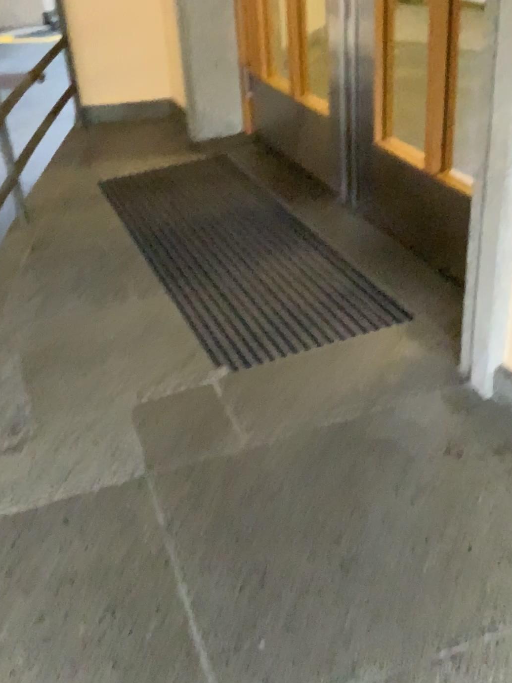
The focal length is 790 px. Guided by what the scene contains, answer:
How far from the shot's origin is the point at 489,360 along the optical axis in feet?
6.74

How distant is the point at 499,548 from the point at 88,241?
2003 mm

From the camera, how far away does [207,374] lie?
7.49 feet

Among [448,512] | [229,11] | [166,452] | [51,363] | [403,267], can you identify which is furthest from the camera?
[229,11]

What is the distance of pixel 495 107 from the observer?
173cm

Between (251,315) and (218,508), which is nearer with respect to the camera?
(218,508)

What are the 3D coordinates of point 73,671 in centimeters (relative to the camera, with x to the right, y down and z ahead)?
(-34, 62, 151)

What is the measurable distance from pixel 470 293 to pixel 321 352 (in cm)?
50

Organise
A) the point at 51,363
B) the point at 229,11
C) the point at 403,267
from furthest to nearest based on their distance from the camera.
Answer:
1. the point at 229,11
2. the point at 403,267
3. the point at 51,363

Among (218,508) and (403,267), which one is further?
(403,267)

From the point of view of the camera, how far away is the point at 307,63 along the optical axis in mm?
3178

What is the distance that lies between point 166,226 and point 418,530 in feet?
5.91

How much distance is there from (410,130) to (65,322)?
210cm

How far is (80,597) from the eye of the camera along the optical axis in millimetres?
1662

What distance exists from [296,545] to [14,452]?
0.80 meters

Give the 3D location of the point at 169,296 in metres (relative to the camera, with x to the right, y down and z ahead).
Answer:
(-0.29, -0.15, 2.67)

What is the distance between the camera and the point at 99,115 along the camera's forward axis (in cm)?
438

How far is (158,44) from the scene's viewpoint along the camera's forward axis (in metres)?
4.22

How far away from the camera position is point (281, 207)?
325 centimetres

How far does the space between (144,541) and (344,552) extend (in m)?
0.44

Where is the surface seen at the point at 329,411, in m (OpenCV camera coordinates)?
(0.19, 0.18, 2.11)

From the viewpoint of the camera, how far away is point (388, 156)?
282cm
